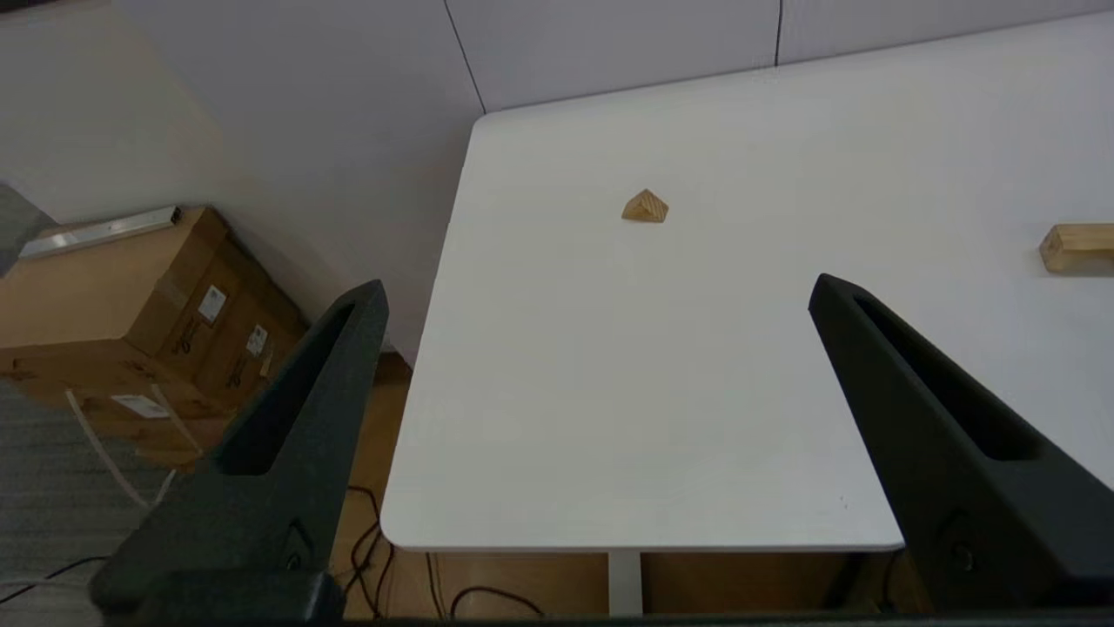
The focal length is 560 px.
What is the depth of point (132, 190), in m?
1.045
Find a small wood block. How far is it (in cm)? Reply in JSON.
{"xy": [1077, 245], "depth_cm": 45.1}
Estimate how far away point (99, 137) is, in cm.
94.8
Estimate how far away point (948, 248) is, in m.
0.509
